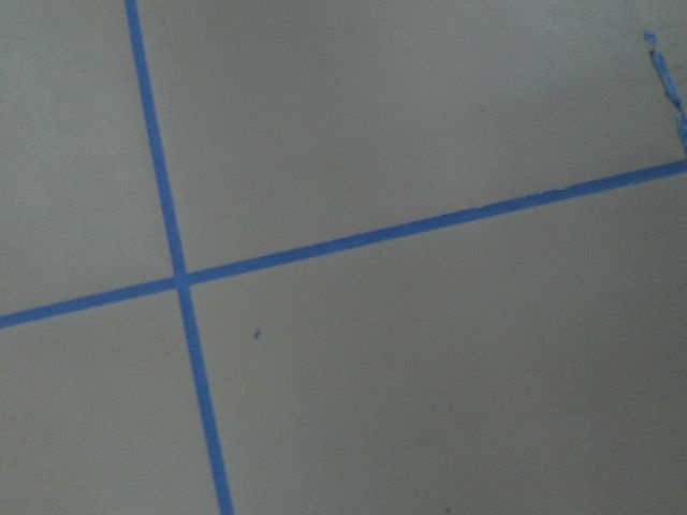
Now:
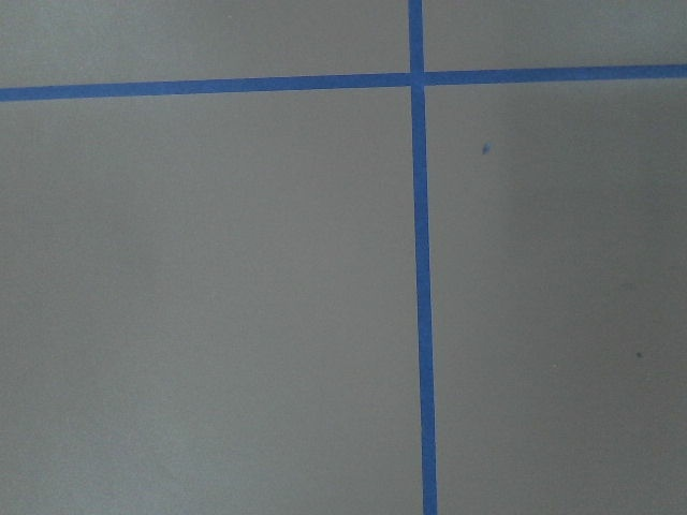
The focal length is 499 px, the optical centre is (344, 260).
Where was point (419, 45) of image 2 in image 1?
[182, 247]
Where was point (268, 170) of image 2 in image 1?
[60, 392]
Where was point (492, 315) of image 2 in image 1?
[295, 497]
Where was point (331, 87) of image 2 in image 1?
[107, 302]
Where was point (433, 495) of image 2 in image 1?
out of view
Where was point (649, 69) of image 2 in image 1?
[398, 226]
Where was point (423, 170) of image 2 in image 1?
[205, 363]
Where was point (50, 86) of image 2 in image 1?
out of view
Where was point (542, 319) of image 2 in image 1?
[345, 491]
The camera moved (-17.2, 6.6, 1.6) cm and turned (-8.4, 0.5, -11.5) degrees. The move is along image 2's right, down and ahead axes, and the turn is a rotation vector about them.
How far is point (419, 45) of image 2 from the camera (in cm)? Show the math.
Same point in image 1: (182, 247)
Lens distortion: small
Without the rotation = (182, 247) rotated by (8.4, -0.5, 11.5) degrees = (187, 140)
Disparity in x = 187 - 419 = -232 px
Pixels from centre = 187 - 344 = -157 px
Depth = (focal length · move right - pixels from centre · move ahead) / disparity = (499 · (-17.2) - (-157) · 1.6) / (-232) = (-8582.8 - (-251.2)) / (-232) = -8331.6 / (-232) = 35.9 cm
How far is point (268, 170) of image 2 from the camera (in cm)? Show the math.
Same point in image 1: (60, 392)
Lens distortion: small
Without the rotation = (60, 392) rotated by (8.4, -0.5, 11.5) degrees = (47, 259)
Disparity in x = 47 - 268 = -221 px
Pixels from centre = 47 - 344 = -297 px
Depth = (focal length · move right - pixels from centre · move ahead) / disparity = (499 · (-17.2) - (-297) · 1.6) / (-221) = (-8582.8 - (-475.2)) / (-221) = -8107.6 / (-221) = 36.7 cm
